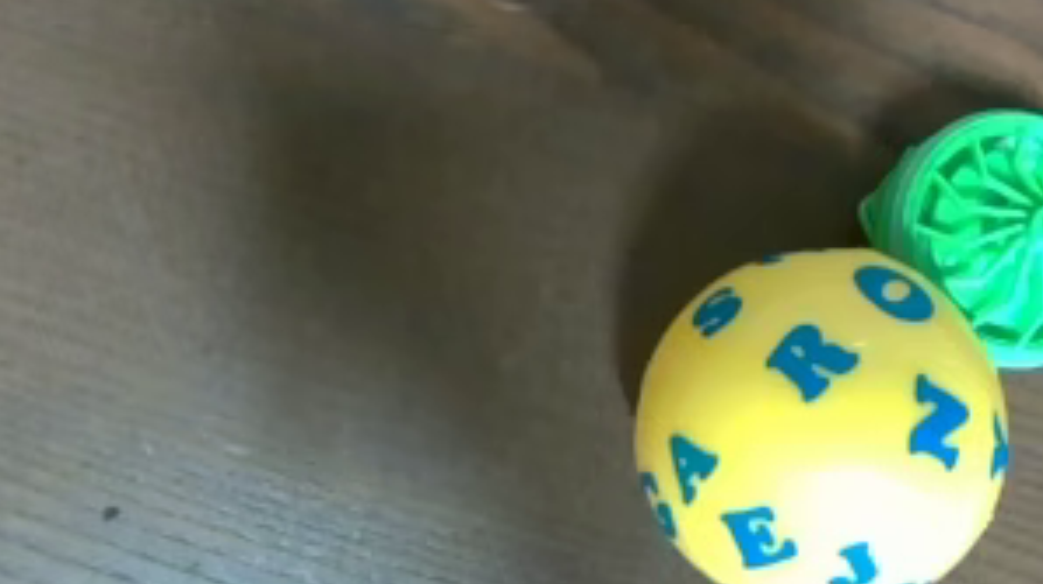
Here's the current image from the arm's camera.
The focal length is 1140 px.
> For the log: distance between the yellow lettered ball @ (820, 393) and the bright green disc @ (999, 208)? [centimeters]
Approx. 6.8 cm
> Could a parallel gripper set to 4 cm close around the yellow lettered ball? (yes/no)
No
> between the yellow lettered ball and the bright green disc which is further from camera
The bright green disc
